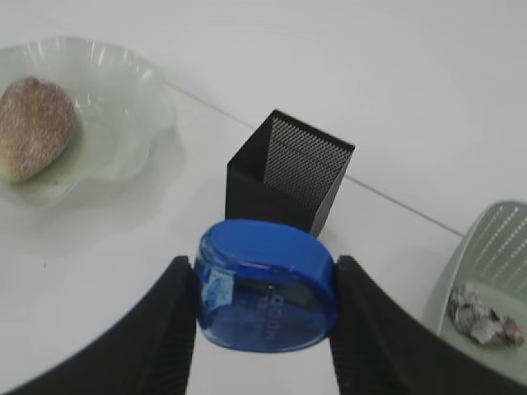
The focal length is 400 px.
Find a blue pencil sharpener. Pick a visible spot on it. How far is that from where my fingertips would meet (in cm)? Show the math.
Where the fingertips would meet: at (261, 266), depth ≈ 12.1 cm
Blue pencil sharpener: at (268, 299), depth ≈ 10.7 cm
Ahead = object depth − fingertip depth = 10.7 − 12.1 = -1.4 cm
Right of the fingertips ≈ 0.2 cm
Down from the fingertips ≈ 0.6 cm
Distance = √(ahead² + right² + down²) = √((-1.4)² + 0.2² + 0.6²) = 1.5 cm
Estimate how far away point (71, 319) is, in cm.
31.7
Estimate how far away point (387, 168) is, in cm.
44.7
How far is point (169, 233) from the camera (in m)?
0.37
